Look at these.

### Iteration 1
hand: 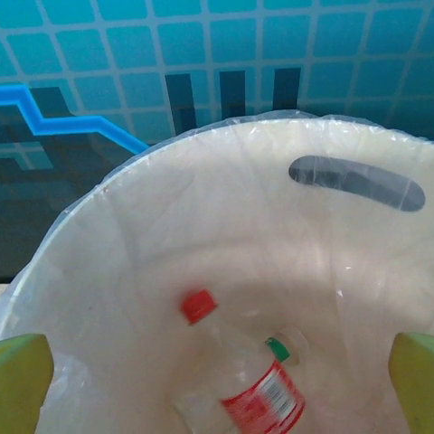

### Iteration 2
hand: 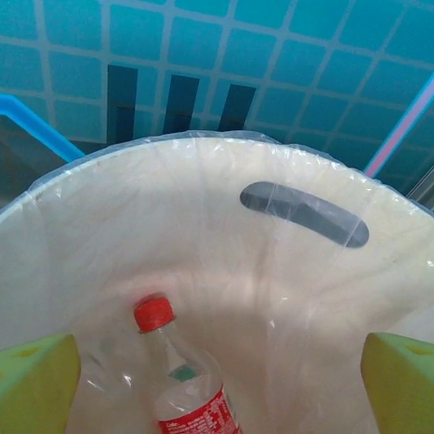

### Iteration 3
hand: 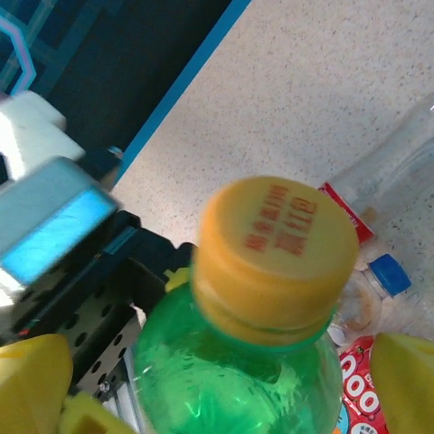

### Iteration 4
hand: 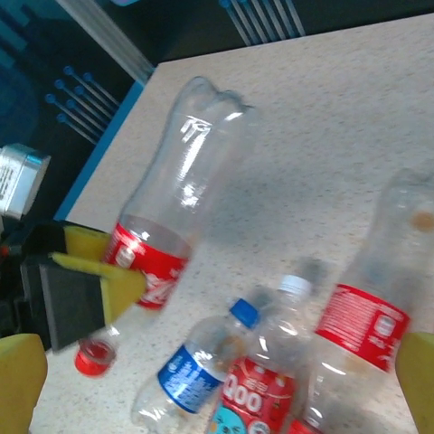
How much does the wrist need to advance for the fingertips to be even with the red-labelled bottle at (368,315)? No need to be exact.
13 centimeters.
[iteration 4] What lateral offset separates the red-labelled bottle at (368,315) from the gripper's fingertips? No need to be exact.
11 centimeters right.
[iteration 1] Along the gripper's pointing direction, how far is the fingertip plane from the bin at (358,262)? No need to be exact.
16 centimeters.
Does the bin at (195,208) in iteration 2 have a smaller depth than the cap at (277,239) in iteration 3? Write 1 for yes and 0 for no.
0
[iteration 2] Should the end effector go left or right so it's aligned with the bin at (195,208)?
Left.
